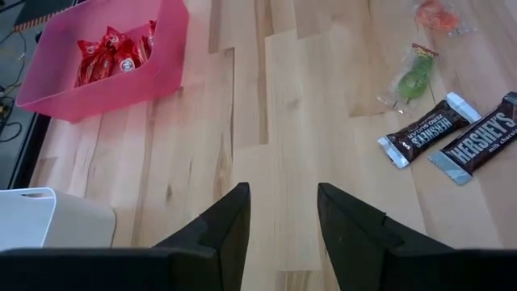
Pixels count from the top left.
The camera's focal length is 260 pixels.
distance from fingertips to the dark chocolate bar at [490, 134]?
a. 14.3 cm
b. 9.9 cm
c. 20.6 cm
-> c.
